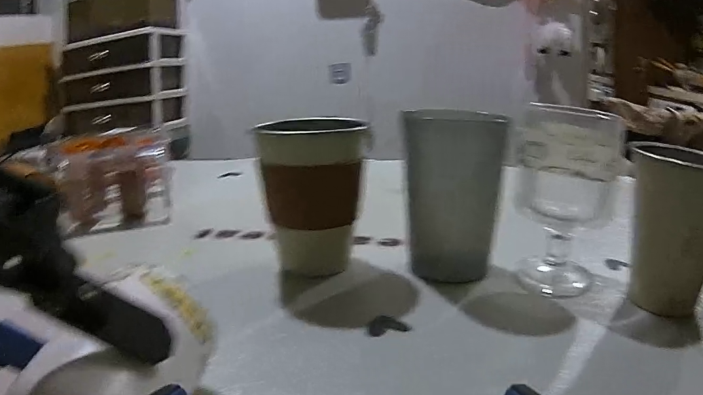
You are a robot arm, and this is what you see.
Left or right: which way does the cup located at (311,161) travel to reach the grey tumbler located at (453,149) in this shot? right
Is the cup located at (311,161) wider than 5 inches in width? (yes/no) no
